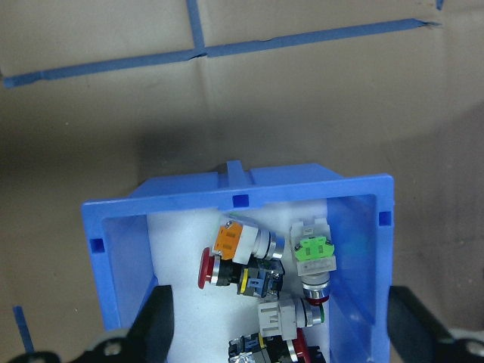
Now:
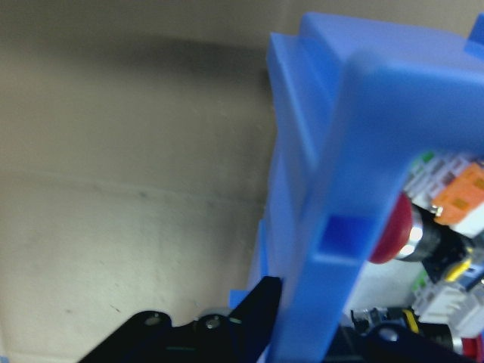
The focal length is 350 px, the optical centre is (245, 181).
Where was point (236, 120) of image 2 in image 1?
[425, 181]
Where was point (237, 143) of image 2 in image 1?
[429, 198]
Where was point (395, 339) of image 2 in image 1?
on the gripper
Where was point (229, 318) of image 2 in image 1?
on the gripper
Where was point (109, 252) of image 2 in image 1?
hidden
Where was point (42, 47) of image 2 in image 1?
hidden
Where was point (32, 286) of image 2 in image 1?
out of view
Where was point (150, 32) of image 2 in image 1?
[355, 141]
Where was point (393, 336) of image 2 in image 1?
on the gripper
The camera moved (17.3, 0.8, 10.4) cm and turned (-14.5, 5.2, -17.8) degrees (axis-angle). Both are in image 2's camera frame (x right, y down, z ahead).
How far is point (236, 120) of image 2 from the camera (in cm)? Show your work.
Match in image 1: (425, 181)
Lens distortion: small
Corrected for the turn = (425, 181) rotated by (14.5, -5.2, 17.8) degrees = (394, 143)
Parallax in x = 394 - 236 = 158 px
Pixels from centre = 394 - 245 = 149 px
Depth = (focal length · move right - pixels from centre · move ahead) / parallax = (350 · 17.3 - 149 · 10.4) / 158 = (6055 - 1549.6) / 158 = 4505.4 / 158 = 28.5 cm
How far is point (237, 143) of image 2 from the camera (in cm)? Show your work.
Match in image 1: (429, 198)
Lens distortion: small
Corrected for the turn = (429, 198) rotated by (14.5, -5.2, 17.8) degrees = (391, 160)
Parallax in x = 391 - 237 = 154 px
Pixels from centre = 391 - 245 = 146 px
Depth = (focal length · move right - pixels from centre · move ahead) / parallax = (350 · 17.3 - 146 · 10.4) / 154 = (6055 - 1518.4) / 154 = 4536.6 / 154 = 29.5 cm
